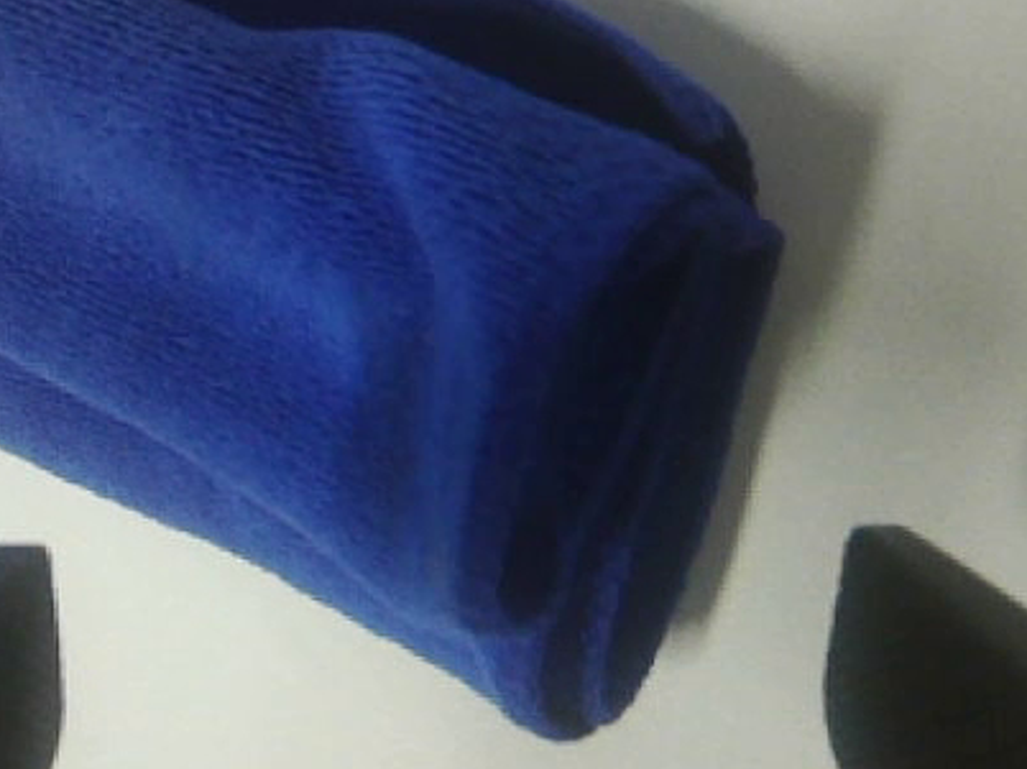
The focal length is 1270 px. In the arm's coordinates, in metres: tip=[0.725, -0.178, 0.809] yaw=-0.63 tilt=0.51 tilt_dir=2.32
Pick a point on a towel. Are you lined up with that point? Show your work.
Towel: pixel (174, 177)
Going straight down, the gripper lands at: (495, 573)
Error right in the picture ≈ -0.043 m
Error up in the picture ≈ 0.037 m
Picture right, in the arm's axes = (cos(yaw), sin(yaw)) = (cos(-0.63), sin(-0.63)) = (0.808, -0.589)
Picture up, in the arm's axes = (-sin(yaw), cos(yaw)) = (0.589, 0.808)
Move = error right · picture right + error up · picture up = -0.043 · (0.808, -0.589) + 0.037 · (0.589, 0.808) = (-0.013, 0.055) m
Target = tip + move = (0.725, -0.178) + (-0.013, 0.055) = (0.712, -0.123) m
Distance to move = √((-0.013)² + 0.055²) = 0.057 m
Lined up (within 0.02 m)? 0.057 ≥ 0.02, so no
